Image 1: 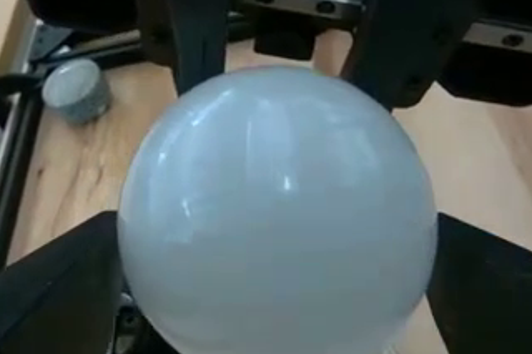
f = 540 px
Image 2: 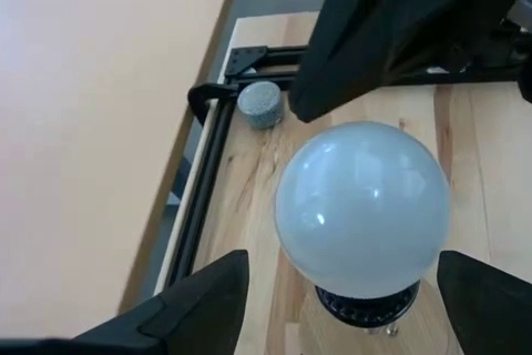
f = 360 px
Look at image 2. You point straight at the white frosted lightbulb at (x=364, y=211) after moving 0.5cm to the right and 1.7cm up.
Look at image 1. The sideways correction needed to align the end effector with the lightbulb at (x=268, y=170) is 0.3cm to the left.
